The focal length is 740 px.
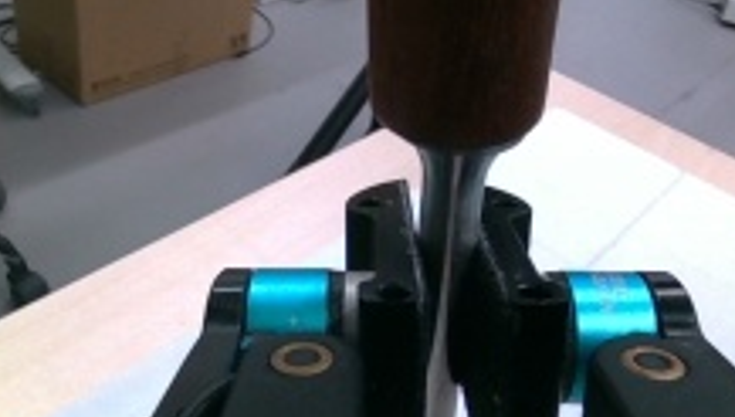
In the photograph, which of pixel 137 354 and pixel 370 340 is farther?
pixel 137 354

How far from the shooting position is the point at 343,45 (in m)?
2.171

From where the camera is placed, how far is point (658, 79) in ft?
7.669

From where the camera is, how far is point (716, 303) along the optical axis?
505 mm

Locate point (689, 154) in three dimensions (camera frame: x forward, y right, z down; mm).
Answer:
(686, 299, -50)

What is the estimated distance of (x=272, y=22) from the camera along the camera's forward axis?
2215 mm

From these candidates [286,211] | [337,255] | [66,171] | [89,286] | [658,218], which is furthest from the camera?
[66,171]

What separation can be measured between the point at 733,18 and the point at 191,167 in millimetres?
2254

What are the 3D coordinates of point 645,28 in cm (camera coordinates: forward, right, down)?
(265.7, 100.1, -64.8)

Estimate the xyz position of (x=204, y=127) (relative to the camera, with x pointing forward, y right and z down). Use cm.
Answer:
(172.2, -38.1, -19.1)

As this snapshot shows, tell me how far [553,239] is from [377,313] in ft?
1.543

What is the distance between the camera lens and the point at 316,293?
0.283 ft

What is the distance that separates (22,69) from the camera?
1.670 meters

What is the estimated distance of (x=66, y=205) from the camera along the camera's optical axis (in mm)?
1435

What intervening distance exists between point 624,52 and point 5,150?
6.246 feet

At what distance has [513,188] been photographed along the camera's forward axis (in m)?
0.574

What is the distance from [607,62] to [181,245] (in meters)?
2.160

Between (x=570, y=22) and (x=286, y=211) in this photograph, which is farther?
(x=570, y=22)

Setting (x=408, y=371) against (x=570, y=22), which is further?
(x=570, y=22)

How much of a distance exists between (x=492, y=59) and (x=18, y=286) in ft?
4.238

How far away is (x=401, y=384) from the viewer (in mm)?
82

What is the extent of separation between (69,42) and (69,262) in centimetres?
57.6

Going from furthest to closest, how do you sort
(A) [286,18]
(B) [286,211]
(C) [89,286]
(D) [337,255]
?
(A) [286,18]
(B) [286,211]
(D) [337,255]
(C) [89,286]
